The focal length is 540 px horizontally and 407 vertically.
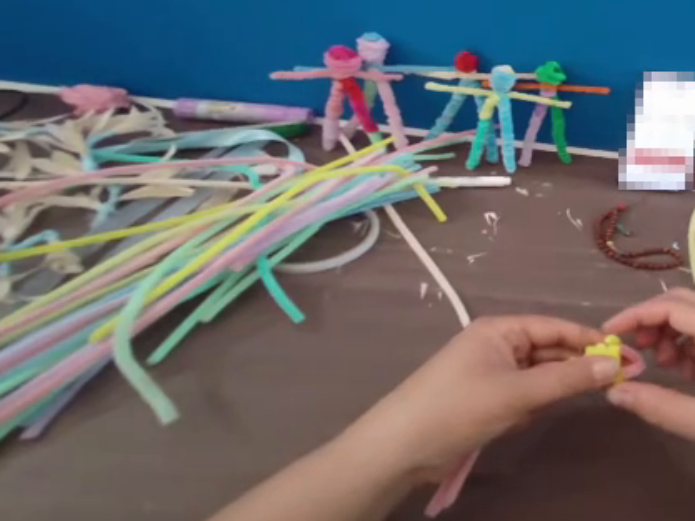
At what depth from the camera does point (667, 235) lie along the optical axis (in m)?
0.436

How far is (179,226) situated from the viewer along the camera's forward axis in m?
0.457

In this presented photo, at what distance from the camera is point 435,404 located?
27.9cm

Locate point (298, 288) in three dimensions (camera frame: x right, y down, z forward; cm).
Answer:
(-2.9, 2.4, 46.3)

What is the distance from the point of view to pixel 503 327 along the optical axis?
29.8 centimetres

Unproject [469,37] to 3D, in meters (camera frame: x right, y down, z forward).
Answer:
(0.242, -0.770, 1.398)

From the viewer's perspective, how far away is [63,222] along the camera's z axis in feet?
1.672

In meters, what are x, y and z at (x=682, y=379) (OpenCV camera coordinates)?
(0.171, 0.098, 0.294)

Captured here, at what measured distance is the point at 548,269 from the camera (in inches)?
17.19

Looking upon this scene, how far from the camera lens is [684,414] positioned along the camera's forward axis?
247 millimetres

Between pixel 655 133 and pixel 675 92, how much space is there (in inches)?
2.16

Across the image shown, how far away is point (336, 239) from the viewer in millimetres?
488

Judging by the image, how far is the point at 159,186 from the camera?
0.526 m
